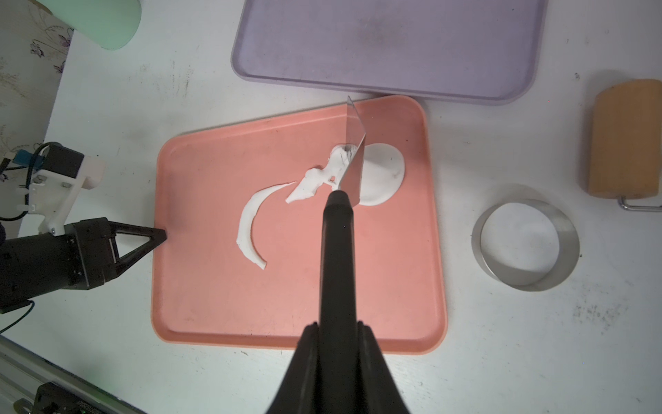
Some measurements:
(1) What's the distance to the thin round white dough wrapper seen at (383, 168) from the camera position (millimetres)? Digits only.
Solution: 280
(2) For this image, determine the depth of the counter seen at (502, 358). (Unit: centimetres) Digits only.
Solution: 23.5
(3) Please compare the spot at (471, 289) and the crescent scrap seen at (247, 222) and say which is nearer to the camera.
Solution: spot at (471, 289)
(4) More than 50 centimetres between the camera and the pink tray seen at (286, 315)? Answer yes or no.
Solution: No
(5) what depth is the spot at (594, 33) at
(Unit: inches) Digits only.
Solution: 9.8
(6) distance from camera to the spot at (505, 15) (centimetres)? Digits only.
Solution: 27.0
